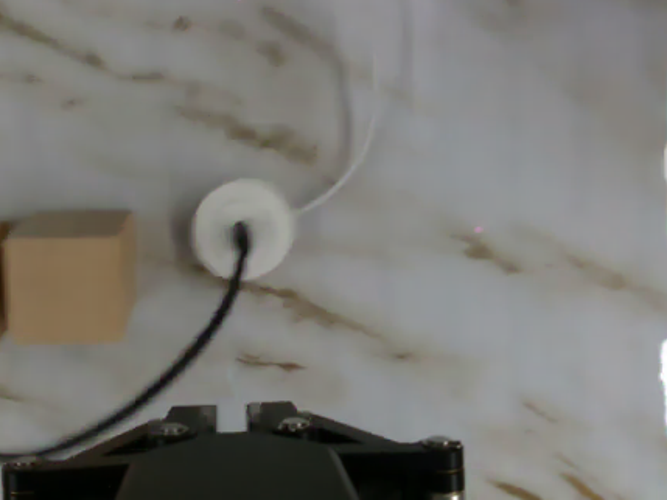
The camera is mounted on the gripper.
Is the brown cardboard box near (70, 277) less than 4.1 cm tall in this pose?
no

